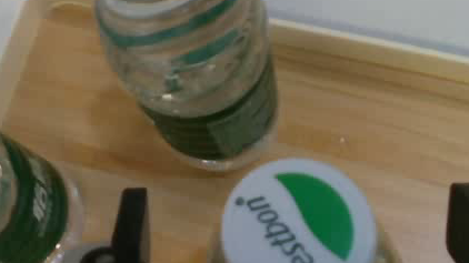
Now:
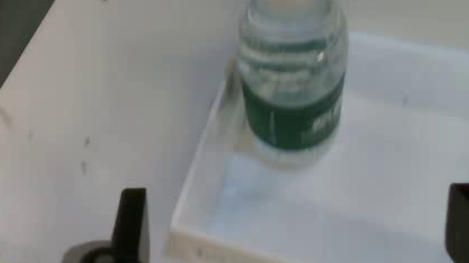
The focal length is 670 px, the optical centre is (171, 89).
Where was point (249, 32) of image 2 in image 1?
out of view
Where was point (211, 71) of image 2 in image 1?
out of view
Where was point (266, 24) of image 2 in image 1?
out of view
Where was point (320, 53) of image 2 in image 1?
out of view
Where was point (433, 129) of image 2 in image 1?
out of view
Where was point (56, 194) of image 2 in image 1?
out of view
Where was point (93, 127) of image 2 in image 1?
out of view
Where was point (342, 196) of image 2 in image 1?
out of view
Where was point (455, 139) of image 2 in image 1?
out of view
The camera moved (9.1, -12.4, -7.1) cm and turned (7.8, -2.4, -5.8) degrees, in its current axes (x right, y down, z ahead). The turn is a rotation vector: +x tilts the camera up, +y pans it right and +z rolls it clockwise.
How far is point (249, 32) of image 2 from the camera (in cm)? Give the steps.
Match in image 1: out of view, so can't triangulate
Depth by eye ~ 34.8 cm
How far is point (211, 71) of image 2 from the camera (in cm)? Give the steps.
Match in image 1: out of view, so can't triangulate
Depth by eye ~ 51.1 cm
